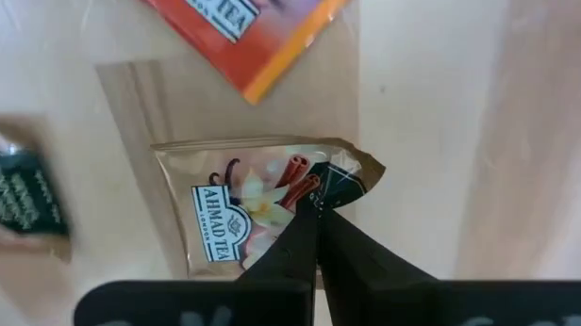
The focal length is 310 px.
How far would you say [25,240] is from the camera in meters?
0.14

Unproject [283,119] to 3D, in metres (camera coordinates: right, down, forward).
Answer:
(-0.003, -0.016, 0.113)

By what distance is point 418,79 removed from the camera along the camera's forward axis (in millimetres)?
106

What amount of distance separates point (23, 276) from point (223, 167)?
0.14 metres

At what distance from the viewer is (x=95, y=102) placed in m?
0.11

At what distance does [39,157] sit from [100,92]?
4.3 cm

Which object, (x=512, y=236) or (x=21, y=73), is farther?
(x=512, y=236)

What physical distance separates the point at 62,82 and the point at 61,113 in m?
0.01

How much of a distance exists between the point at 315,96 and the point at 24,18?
0.10 m

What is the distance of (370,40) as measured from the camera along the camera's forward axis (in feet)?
0.33

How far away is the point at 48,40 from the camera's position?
4.00 inches

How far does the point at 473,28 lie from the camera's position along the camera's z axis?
98mm

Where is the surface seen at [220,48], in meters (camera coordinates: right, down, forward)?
(-0.023, -0.037, 0.099)

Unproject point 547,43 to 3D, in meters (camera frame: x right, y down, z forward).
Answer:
(0.084, -0.039, 0.100)

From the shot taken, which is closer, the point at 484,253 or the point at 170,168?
the point at 170,168

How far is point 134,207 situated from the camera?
0.442 feet

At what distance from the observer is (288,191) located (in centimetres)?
10.5

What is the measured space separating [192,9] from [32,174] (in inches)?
3.81

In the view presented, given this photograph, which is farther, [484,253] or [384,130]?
[484,253]

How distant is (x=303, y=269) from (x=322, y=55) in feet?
0.23

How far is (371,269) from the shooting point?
0.06 meters
